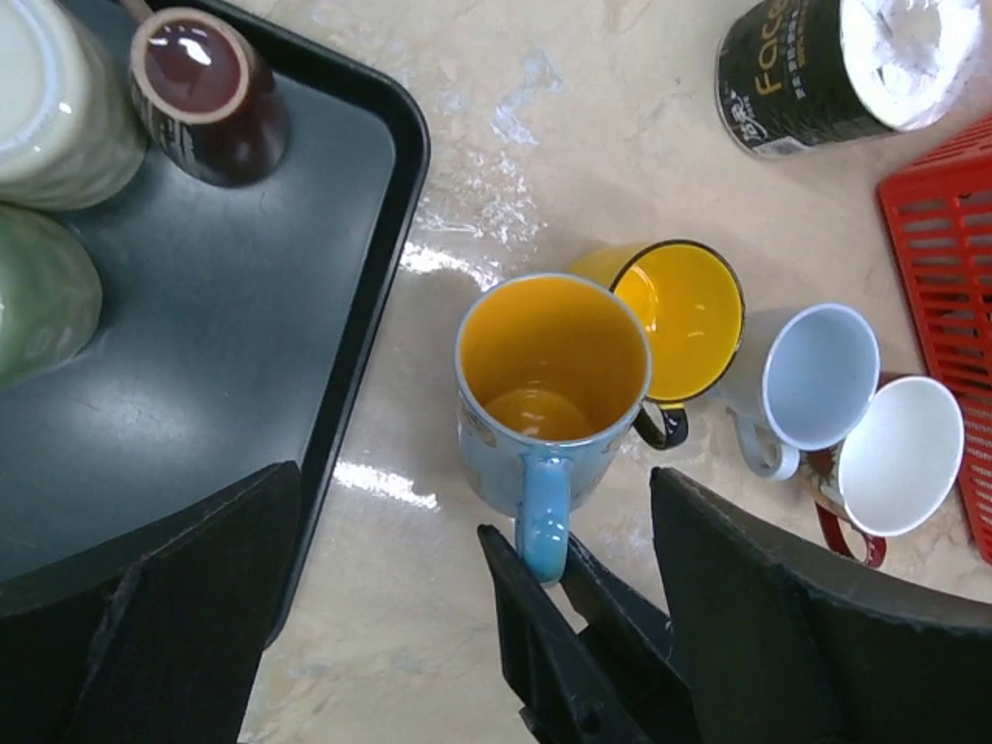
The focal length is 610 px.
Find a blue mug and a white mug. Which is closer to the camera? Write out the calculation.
Blue mug: pixel (543, 388), depth ≈ 32.4 cm
White mug: pixel (820, 372), depth ≈ 38.5 cm
Depths: 32.4 < 38.5
Closer to the camera: blue mug
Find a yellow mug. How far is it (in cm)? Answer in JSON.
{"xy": [682, 318], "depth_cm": 37.2}
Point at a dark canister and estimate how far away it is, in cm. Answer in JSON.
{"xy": [806, 70], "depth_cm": 32.7}
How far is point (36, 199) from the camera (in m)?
0.258
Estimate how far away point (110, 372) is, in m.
0.318
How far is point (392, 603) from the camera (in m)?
0.391
